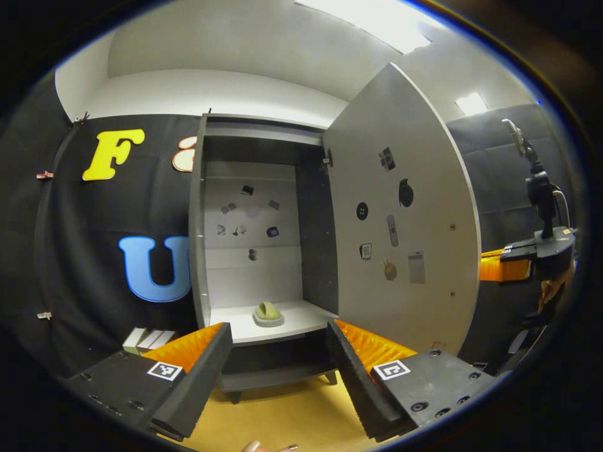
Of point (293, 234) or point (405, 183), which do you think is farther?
point (293, 234)

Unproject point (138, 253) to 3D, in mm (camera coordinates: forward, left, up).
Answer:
(607, 650, -125)

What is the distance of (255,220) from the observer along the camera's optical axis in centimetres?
75.1

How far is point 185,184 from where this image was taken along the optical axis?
2.544ft

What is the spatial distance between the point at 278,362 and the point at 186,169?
3.189 ft

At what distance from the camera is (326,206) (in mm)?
600

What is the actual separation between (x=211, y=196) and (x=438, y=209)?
709 millimetres

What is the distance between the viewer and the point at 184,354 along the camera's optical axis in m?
0.080

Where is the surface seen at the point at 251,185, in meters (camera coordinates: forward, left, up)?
(0.774, 0.198, 0.186)

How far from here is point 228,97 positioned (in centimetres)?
103.9

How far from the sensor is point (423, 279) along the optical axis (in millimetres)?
282

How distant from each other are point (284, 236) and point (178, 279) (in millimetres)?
492

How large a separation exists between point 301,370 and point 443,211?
1.929 feet

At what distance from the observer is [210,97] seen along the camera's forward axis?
96.1cm

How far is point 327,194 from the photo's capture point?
59.6 centimetres

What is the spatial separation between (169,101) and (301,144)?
97.3cm

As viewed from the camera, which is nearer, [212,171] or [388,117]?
[388,117]

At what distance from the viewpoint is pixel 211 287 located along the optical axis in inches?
24.76

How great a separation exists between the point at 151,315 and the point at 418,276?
3.021ft

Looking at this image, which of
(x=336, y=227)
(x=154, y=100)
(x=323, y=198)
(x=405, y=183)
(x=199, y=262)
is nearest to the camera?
(x=405, y=183)

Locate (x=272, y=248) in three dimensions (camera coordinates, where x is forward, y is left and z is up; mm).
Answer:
(750, 110, -96)

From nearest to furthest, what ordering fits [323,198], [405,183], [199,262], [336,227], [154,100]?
[405,183] → [199,262] → [336,227] → [323,198] → [154,100]

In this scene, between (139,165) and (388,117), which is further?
(139,165)
